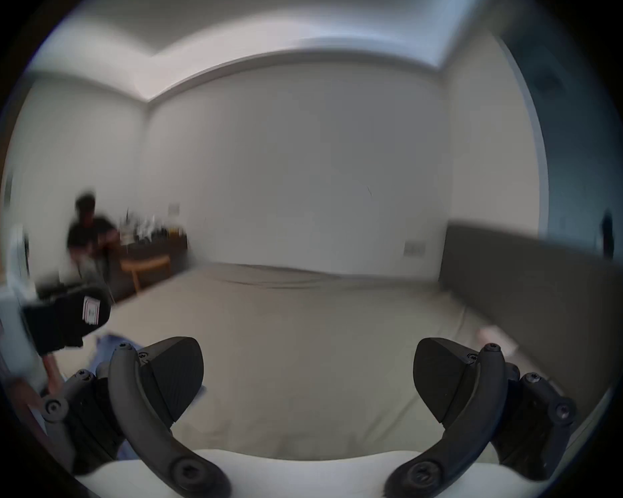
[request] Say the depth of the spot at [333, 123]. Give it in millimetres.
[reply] 1172 mm
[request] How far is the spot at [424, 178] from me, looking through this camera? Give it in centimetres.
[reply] 115.9 cm
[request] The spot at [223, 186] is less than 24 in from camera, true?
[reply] nope
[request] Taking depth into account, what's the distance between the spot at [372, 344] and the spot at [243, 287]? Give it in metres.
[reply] 0.837 m
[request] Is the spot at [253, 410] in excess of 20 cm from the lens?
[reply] yep
